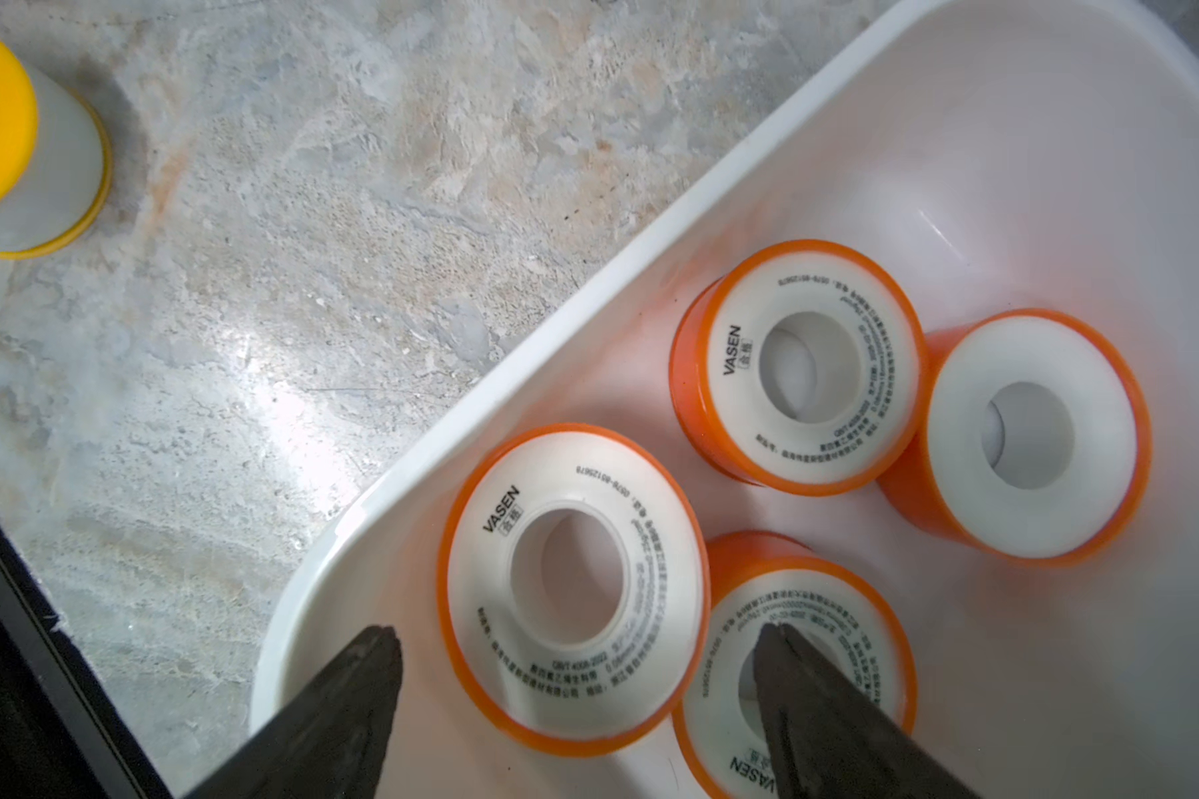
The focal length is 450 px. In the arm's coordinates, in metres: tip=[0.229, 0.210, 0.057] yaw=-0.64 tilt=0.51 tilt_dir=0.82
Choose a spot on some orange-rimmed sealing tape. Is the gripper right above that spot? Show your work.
Orange-rimmed sealing tape: at (810, 292)
Where the gripper would land: (562, 573)
Gap right in the image ≈ 0.070 m
Gap up in the image ≈ 0.081 m
Image right, in the arm's axes = (cos(yaw), sin(yaw)) = (cos(-0.64), sin(-0.64)) = (0.802, -0.597)
Image up, in the arm's axes = (-sin(yaw), cos(yaw)) = (0.597, 0.802)
Move = gap right * image right + gap up * image up = 0.070 * (0.802, -0.597) + 0.081 * (0.597, 0.802) = (0.104, 0.023) m
Goal = tip + move = (0.229, 0.210) + (0.104, 0.023) = (0.333, 0.233) m
Distance to move = sqrt(0.104^2 + 0.023^2) = 0.107 m
Lined up (within 0.02 m)? 0.107 >= 0.02, so no
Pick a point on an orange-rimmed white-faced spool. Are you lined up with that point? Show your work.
Orange-rimmed white-faced spool: at (583, 534)
Where the gripper would land: (562, 573)
Gap right in the image ≈ 0.006 m
Gap up in the image ≈ 0.012 m
Image right, in the arm's axes = (cos(yaw), sin(yaw)) = (cos(-0.64), sin(-0.64)) = (0.802, -0.597)
Image up, in the arm's axes = (-sin(yaw), cos(yaw)) = (0.597, 0.802)
Move = gap right * image right + gap up * image up = 0.006 * (0.802, -0.597) + 0.012 * (0.597, 0.802) = (0.012, 0.006) m
Goal = tip + move = (0.229, 0.210) + (0.012, 0.006) = (0.241, 0.216) m
Distance to move = sqrt(0.012^2 + 0.006^2) = 0.013 m
Lined up (within 0.02 m)? 0.013 < 0.02, so yes
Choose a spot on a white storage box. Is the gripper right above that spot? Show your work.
White storage box: at (988, 148)
Where the gripper would land: (562, 573)
Gap right in the image ≈ 0.124 m
Gap up in the image ≈ 0.123 m
Image right, in the arm's axes = (cos(yaw), sin(yaw)) = (cos(-0.64), sin(-0.64)) = (0.802, -0.597)
Image up, in the arm's axes = (-sin(yaw), cos(yaw)) = (0.597, 0.802)
Move = gap right * image right + gap up * image up = 0.124 * (0.802, -0.597) + 0.123 * (0.597, 0.802) = (0.173, 0.025) m
Goal = tip + move = (0.229, 0.210) + (0.173, 0.025) = (0.402, 0.235) m
Distance to move = sqrt(0.173^2 + 0.025^2) = 0.175 m
Lined up (within 0.02 m)? 0.175 >= 0.02, so no
